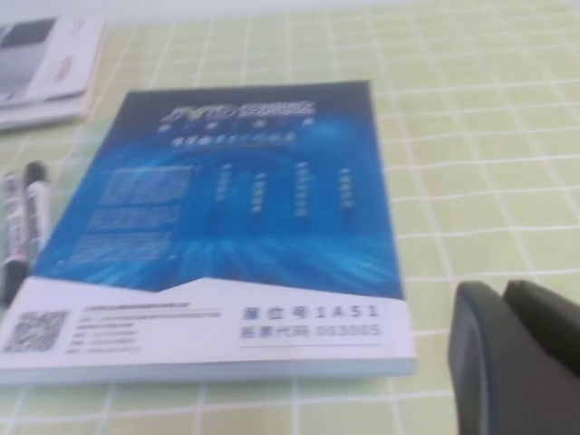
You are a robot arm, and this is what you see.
- lens-to-point (61, 77) distance: 543 millimeters
- point (367, 365) z-depth: 260 millimeters
- point (314, 365)/point (387, 63) farther from lens: Point (387, 63)
- point (530, 53) depth from viewpoint: 566 millimeters
